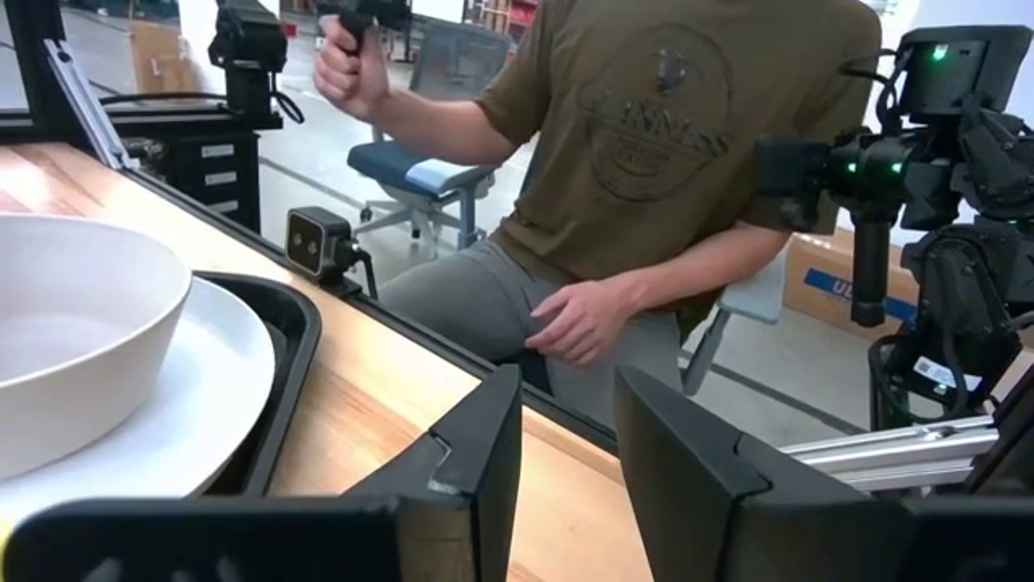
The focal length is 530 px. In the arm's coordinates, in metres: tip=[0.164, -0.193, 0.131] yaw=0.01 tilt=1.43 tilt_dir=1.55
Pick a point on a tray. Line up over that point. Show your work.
Tray: at (285, 309)
Where the gripper would land: below the image
Error right in the image ≈ -0.148 m
Error up in the image ≈ 0.223 m
Image right, in the arm's axes = (cos(yaw), sin(yaw)) = (cos(0.01), sin(0.01)) = (1.000, 0.010)
Image up, in the arm's axes = (-sin(yaw), cos(yaw)) = (-0.010, 1.000)
Move = error right * image right + error up * image up = -0.148 * (1.000, 0.010) + 0.223 * (-0.010, 1.000) = (-0.150, 0.222) m
Target = tip + move = (0.164, -0.193) + (-0.150, 0.222) = (0.014, 0.029) m
Distance to move = sqrt((-0.150)^2 + 0.222^2) = 0.268 m
Already lined up (within 0.02 m)? 0.268 >= 0.02, so no
